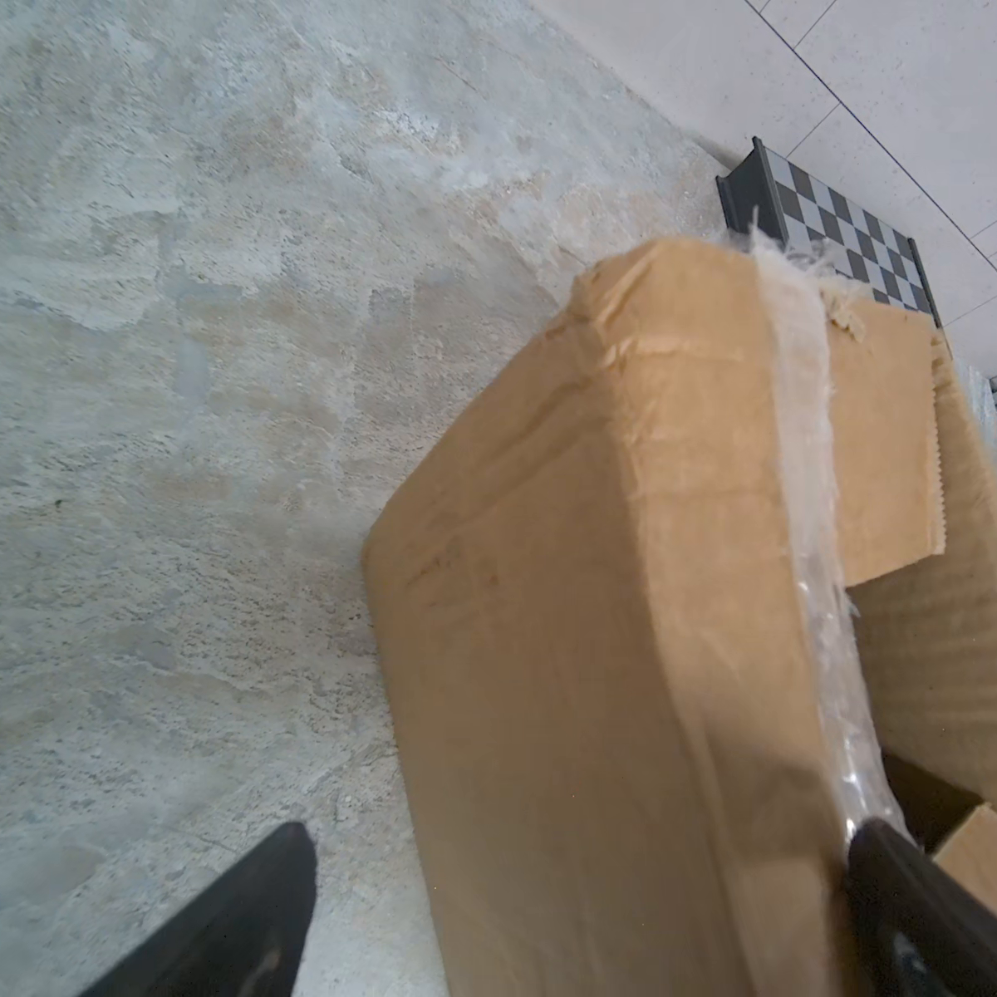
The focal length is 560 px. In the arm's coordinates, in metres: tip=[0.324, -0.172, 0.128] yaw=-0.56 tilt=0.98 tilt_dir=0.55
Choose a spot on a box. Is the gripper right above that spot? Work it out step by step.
Box: at (691, 901)
Where the gripper would land: (574, 854)
Offset right in the picture ≈ 0.002 m
Offset up in the picture ≈ -0.003 m
Picture right, in the arm's axes = (cos(yaw), sin(yaw)) = (cos(-0.56), sin(-0.56)) = (0.847, -0.531)
Picture up, in the arm's axes = (-sin(yaw), cos(yaw)) = (0.531, 0.847)
Move = offset right × picture right + offset up × picture up = 0.002 × (0.847, -0.531) + (-0.003) × (0.531, 0.847) = (0.000, -0.004) m
Goal = tip + move = (0.324, -0.172) + (0.000, -0.004) = (0.324, -0.176) m
Distance to move = √(0.000² + (-0.004)²) = 0.004 m
Lined up (within 0.02 m)? 0.004 < 0.02, so yes
